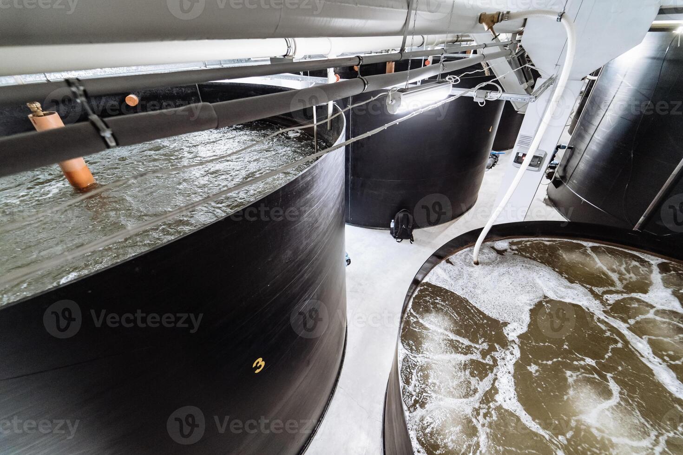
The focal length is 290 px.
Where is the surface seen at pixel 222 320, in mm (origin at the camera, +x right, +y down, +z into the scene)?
(-536, 417, 1323)

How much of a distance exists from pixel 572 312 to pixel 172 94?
412cm

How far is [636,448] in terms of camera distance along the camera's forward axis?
1.29 meters

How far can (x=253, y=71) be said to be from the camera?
1.00 meters

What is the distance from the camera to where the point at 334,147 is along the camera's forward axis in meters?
1.23

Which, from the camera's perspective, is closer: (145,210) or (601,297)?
(145,210)

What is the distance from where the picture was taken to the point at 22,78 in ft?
7.73

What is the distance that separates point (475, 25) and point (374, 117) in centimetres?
224

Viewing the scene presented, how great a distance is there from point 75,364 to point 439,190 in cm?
508

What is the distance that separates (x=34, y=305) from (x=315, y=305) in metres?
1.47

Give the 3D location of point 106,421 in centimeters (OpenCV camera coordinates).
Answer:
(-90, 74, 112)

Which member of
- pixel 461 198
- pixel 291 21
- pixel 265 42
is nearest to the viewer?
pixel 291 21

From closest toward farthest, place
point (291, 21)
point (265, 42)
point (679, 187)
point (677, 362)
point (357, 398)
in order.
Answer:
point (291, 21), point (677, 362), point (265, 42), point (357, 398), point (679, 187)

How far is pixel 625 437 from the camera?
133 cm

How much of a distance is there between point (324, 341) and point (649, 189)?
186 inches

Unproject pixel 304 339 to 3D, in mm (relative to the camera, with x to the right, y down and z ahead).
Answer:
(-262, 783, 2061)

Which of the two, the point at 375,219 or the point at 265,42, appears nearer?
the point at 265,42

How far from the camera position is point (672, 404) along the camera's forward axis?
1425mm

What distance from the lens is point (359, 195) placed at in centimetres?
517

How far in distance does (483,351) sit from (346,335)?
207 centimetres

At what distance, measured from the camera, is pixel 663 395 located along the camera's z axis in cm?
146

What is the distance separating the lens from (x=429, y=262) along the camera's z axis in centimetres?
226
